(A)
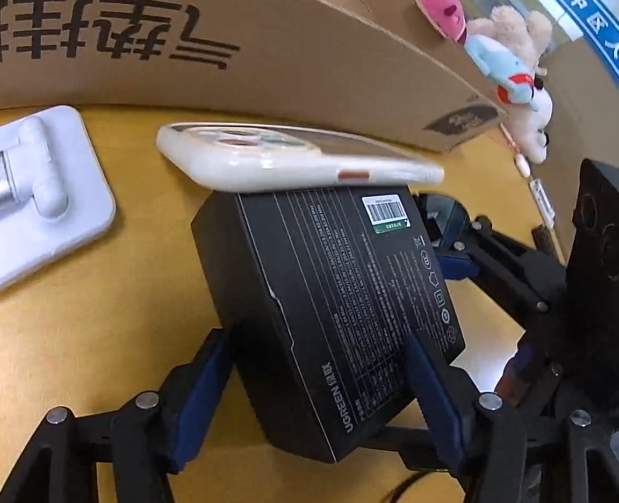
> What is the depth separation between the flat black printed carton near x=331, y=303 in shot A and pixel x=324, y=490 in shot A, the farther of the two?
0.9 inches
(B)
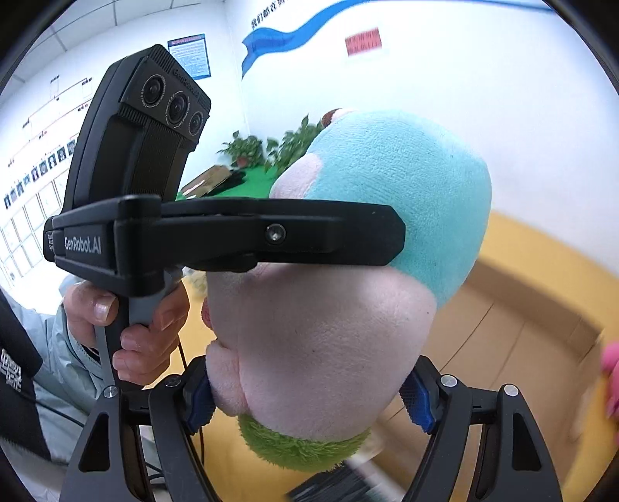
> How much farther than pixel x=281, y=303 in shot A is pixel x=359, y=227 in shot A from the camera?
1.0 inches
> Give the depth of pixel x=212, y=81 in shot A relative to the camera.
5.2 inches
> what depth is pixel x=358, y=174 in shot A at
4.8 inches
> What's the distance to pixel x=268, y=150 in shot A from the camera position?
3.8 inches
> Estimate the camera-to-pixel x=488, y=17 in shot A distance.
25.6 inches
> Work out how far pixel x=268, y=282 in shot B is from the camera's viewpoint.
2.9 inches
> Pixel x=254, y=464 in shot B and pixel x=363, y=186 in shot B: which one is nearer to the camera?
pixel x=363, y=186 in shot B
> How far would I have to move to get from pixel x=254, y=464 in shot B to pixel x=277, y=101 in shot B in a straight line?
82.2 inches
